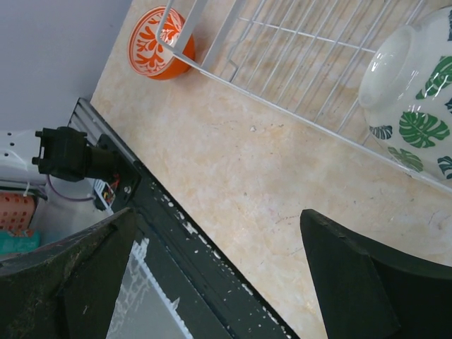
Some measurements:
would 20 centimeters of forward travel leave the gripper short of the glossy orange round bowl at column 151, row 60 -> Yes.
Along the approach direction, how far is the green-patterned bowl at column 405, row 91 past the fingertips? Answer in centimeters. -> Approximately 5.6 centimeters.
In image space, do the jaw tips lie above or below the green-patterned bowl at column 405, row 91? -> Below.
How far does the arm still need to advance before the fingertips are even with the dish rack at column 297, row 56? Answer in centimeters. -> Approximately 26.4 centimeters.
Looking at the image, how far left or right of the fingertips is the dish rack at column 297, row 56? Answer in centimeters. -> Right 9.8 centimeters.
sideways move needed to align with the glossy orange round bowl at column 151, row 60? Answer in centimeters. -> Left 12.8 centimeters.
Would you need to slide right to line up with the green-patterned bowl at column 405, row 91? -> Yes.
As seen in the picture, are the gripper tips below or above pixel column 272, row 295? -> Above.
